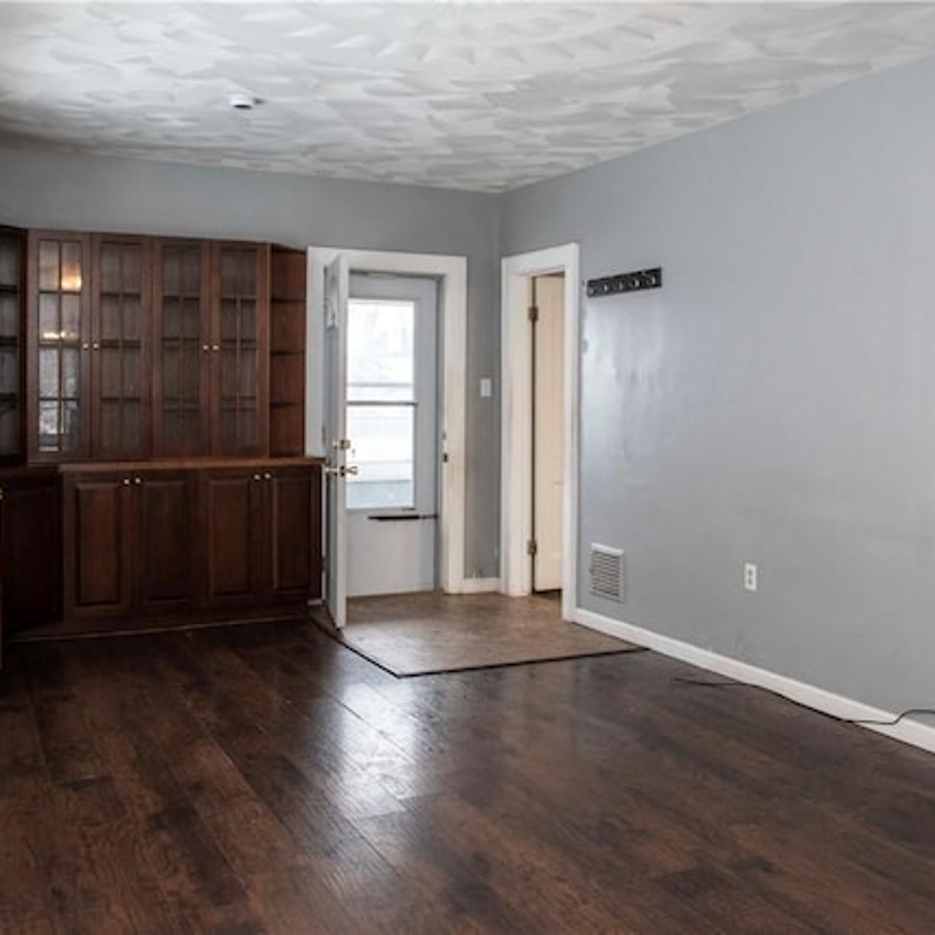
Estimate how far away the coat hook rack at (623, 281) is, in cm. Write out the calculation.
Opposite edges: (585, 288), (662, 277)
Physical span ≈ 39.0 cm
Apparent span = √((662 - 585)² + (288 - 277)²) = 78 px
Focal length ≈ 1150 px
Distance = focal length · physical span / apparent span = 1150 · 39.0 / 78 = 575.0 cm
